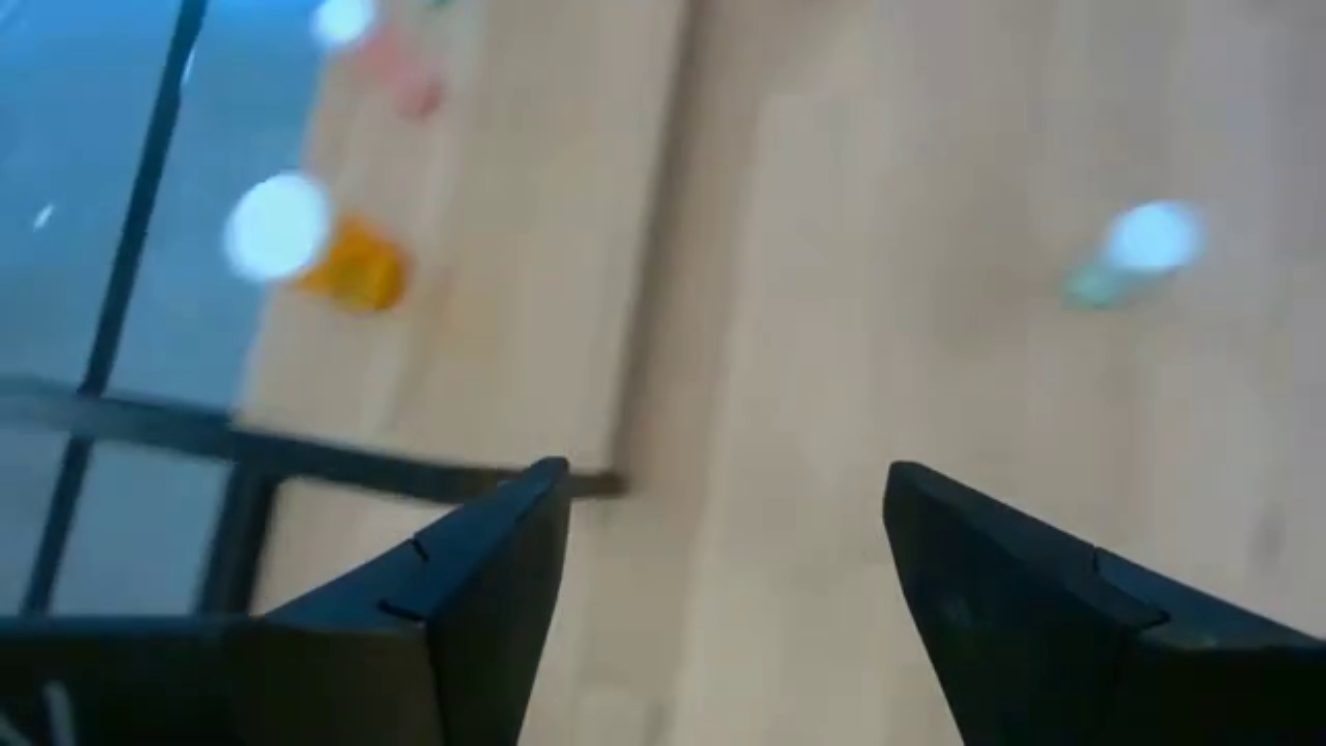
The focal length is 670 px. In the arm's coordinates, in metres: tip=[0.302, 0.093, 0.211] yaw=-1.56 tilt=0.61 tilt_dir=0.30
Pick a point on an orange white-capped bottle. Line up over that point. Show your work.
Orange white-capped bottle: pixel (301, 245)
Where the gripper would land: (784, 525)
Offset right in the image ≈ -0.183 m
Offset up in the image ≈ 0.109 m
Image right, in the arm's axes = (cos(yaw), sin(yaw)) = (cos(-1.56), sin(-1.56)) = (0.011, -1.000)
Image up, in the arm's axes = (-sin(yaw), cos(yaw)) = (1.000, 0.011)
Move = offset right · image right + offset up · image up = -0.183 · (0.011, -1.000) + 0.109 · (1.000, 0.011) = (0.107, 0.184) m
Target = tip + move = (0.302, 0.093) + (0.107, 0.184) = (0.409, 0.277) m
Length of the move = √(0.107² + 0.184²) = 0.213 m
Already lined up (within 0.02 m)? 0.213 ≥ 0.02, so no
